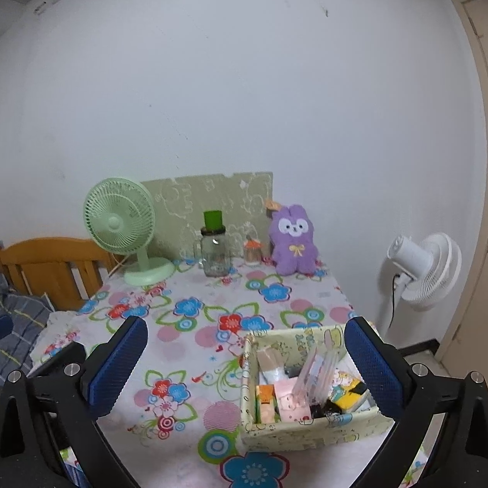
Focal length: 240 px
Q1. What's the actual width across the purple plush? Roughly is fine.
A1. ~0.12 m

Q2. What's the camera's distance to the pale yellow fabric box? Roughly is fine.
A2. ~0.32 m

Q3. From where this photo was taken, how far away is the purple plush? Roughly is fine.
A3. ~0.68 m

